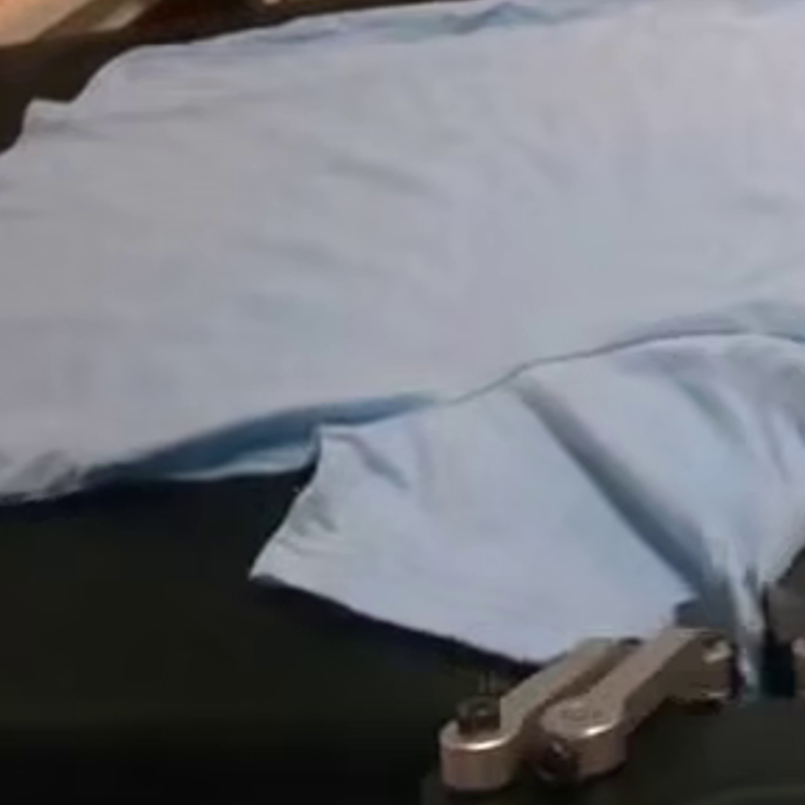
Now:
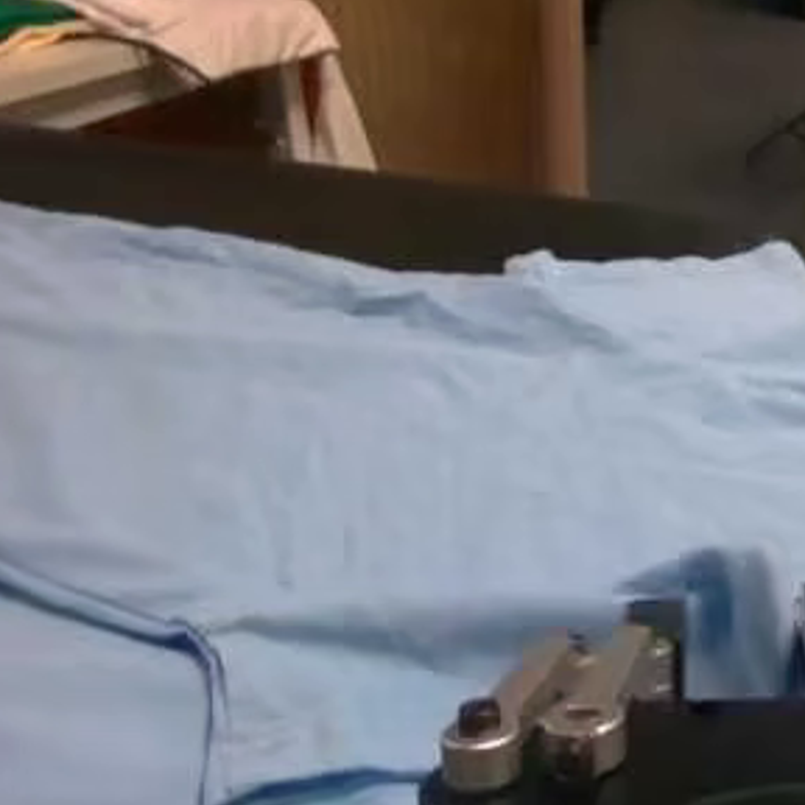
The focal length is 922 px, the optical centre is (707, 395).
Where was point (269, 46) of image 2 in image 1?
out of view
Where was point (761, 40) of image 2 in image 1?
out of view
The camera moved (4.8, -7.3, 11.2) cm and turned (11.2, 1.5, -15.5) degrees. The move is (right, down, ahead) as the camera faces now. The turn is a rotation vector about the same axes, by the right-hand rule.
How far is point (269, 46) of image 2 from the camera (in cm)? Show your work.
Same point in image 1: out of view, so can't triangulate
Depth ~ 105.2 cm
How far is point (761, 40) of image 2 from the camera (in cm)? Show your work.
Same point in image 1: out of view, so can't triangulate
Depth ~ 500.2 cm
